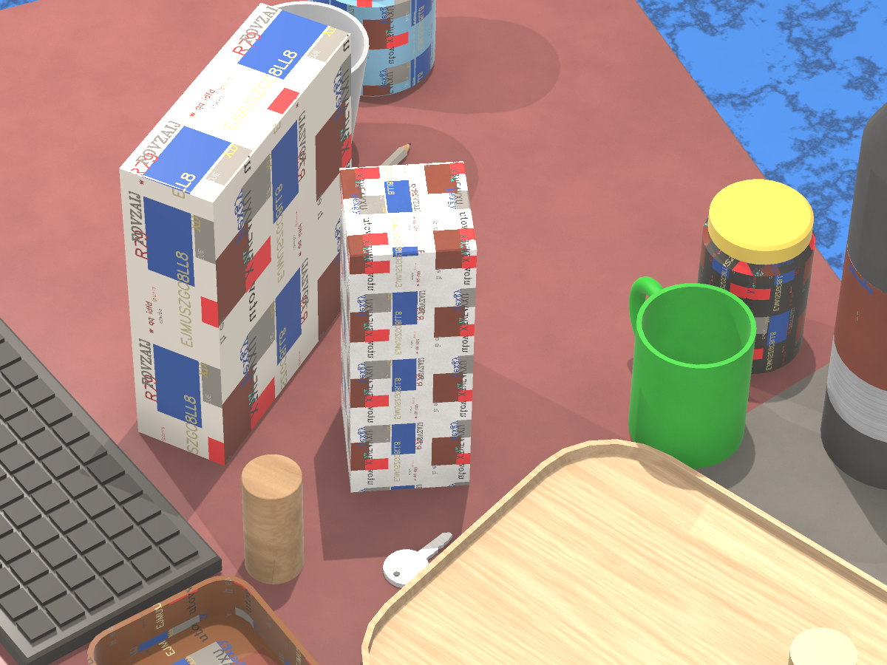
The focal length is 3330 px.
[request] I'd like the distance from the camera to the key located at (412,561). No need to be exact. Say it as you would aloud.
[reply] one hundred ninety centimetres
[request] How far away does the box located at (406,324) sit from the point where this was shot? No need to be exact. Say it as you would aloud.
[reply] one hundred eighty-five centimetres
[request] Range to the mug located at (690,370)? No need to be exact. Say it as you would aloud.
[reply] one hundred ninety centimetres
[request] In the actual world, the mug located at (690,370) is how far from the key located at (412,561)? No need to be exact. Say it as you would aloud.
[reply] nineteen centimetres
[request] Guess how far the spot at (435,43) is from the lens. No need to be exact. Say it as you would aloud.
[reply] two hundred twenty-three centimetres
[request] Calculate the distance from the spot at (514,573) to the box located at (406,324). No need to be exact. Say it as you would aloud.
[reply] sixteen centimetres
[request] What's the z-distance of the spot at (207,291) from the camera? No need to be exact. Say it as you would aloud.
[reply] one hundred eighty-six centimetres
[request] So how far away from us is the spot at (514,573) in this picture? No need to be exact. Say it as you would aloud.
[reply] one hundred ninety centimetres
